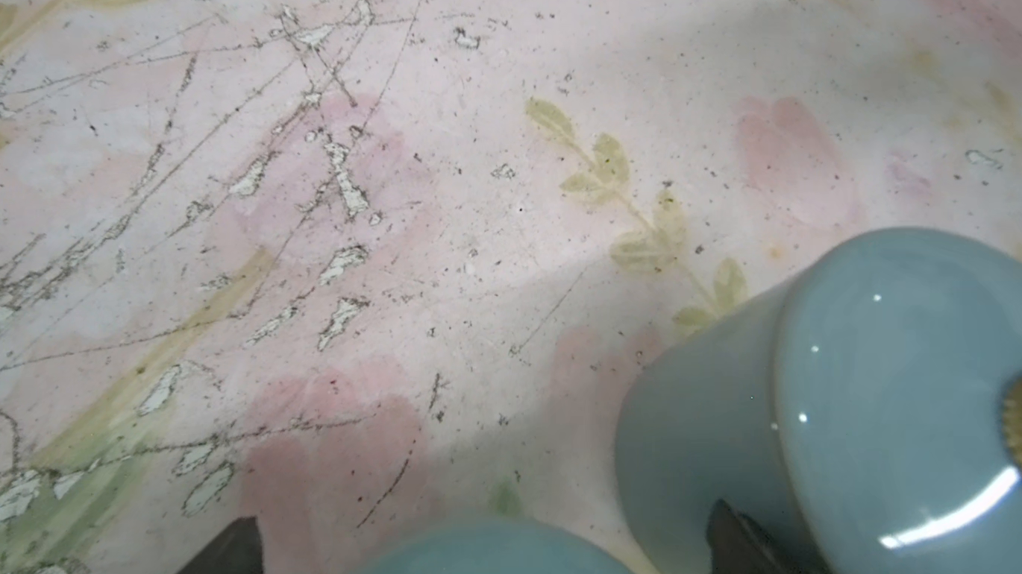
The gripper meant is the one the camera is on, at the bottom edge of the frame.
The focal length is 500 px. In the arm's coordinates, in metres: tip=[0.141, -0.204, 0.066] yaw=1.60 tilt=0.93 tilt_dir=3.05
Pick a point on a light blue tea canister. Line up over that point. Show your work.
Light blue tea canister: at (910, 410)
Going straight down, the gripper lands at: (459, 537)
Offset right in the picture ≈ 0.065 m
Offset up in the picture ≈ 0.019 m
Picture right, in the arm's axes = (cos(yaw), sin(yaw)) = (cos(1.60), sin(1.60)) = (-0.029, 1.000)
Picture up, in the arm's axes = (-sin(yaw), cos(yaw)) = (-1.000, -0.029)
Move = offset right · picture right + offset up · picture up = 0.065 · (-0.029, 1.000) + 0.019 · (-1.000, -0.029) = (-0.021, 0.064) m
Target = tip + move = (0.141, -0.204) + (-0.021, 0.064) = (0.120, -0.140) m
Length of the move = √((-0.021)² + 0.064²) = 0.067 m
Lined up before moving (within 0.02 m)? 0.067 ≥ 0.02, so no
